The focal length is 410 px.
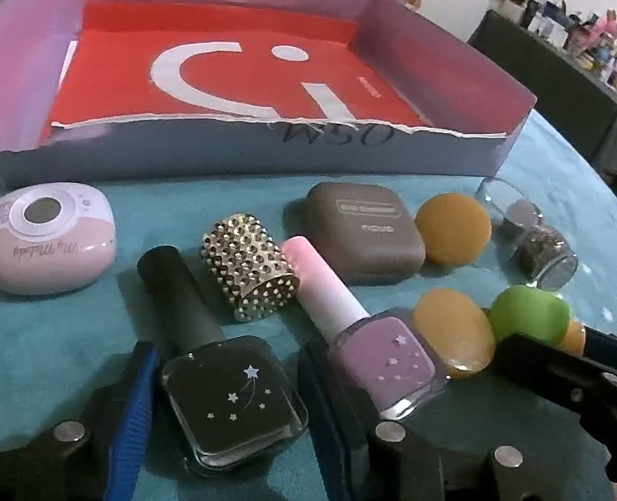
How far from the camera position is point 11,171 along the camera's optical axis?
134 millimetres

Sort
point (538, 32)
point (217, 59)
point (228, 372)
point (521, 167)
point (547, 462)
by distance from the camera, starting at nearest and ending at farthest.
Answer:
point (228, 372), point (547, 462), point (217, 59), point (521, 167), point (538, 32)

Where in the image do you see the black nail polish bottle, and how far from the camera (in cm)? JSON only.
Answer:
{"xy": [230, 399], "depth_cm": 10.0}

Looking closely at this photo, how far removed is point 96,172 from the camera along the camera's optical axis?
156 millimetres

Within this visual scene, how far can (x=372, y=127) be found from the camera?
0.184 metres

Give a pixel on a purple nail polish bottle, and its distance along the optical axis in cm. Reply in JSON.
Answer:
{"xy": [382, 364], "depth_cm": 12.3}

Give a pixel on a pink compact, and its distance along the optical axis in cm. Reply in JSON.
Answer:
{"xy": [49, 243], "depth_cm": 11.1}

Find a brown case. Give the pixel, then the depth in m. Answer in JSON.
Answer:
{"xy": [362, 231], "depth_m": 0.164}

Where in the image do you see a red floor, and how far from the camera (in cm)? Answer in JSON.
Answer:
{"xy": [143, 76], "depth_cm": 24.1}

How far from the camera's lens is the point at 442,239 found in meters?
0.181

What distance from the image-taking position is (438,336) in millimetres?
139

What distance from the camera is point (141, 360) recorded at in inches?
3.93

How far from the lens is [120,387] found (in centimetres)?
8.8

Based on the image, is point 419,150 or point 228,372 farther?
point 419,150

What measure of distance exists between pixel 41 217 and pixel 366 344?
0.115 meters

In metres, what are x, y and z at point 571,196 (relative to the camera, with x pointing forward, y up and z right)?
(0.313, 0.047, 0.242)

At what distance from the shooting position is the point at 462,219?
7.26 inches

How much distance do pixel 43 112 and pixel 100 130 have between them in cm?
9.2

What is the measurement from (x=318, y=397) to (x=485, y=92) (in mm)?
267

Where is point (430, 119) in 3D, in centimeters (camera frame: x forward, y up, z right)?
(31.3, 10.5, 10.3)

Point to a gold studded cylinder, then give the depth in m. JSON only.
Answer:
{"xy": [250, 267], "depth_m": 0.133}

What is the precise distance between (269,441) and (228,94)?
21.8 cm

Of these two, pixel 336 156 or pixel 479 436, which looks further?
pixel 336 156
